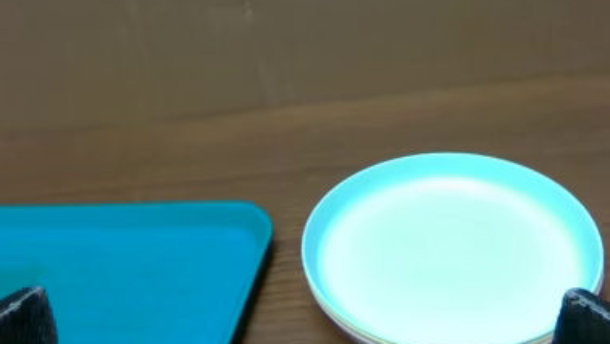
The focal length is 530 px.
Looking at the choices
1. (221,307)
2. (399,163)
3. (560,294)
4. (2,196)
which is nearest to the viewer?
(560,294)

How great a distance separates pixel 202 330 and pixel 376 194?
0.527ft

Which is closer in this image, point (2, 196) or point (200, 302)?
point (200, 302)

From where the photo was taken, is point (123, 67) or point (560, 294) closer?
point (560, 294)

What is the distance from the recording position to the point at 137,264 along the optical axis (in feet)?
1.374

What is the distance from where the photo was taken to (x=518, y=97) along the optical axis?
1.807ft

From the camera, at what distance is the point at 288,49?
61.1cm

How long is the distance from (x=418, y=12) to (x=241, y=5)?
0.202m

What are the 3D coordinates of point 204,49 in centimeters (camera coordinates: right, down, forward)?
(-12.3, -15.0, 62.6)

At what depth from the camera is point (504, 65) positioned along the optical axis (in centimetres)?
58.4

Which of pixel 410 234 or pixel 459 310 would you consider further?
pixel 410 234

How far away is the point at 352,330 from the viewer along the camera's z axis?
0.985 ft

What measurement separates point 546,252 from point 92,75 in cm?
56.5

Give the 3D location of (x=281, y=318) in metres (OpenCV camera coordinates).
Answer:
(-0.015, 0.093, 0.345)

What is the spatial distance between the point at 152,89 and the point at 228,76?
0.341 ft

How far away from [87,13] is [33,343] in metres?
0.619

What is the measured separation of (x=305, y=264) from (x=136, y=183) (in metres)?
0.268

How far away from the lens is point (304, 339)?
1.075 feet

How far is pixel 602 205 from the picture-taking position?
1.248ft

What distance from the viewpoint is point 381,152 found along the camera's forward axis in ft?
1.650

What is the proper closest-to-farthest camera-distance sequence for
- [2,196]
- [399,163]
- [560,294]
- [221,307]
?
[560,294] → [221,307] → [399,163] → [2,196]

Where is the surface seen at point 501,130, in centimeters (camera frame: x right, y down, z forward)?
(18.7, -4.1, 49.9)

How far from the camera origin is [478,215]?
1.254 ft
